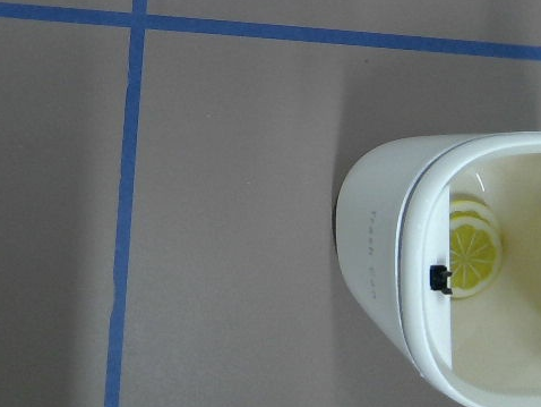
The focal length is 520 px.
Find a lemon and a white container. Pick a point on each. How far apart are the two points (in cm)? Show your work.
Lemon: at (477, 251), depth ≈ 36.3 cm
White container: at (489, 348), depth ≈ 33.1 cm
Difference in the image plane ≈ 5.6 cm
Depth difference = 36.3 - 33.1 = 3.2 cm
Distance = sqrt(difference in the image plane^2 + depth difference^2) = sqrt(5.6^2 + 3.2^2) = 6.4 cm
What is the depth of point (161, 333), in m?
0.371
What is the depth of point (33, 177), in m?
0.364
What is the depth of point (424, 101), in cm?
37.8
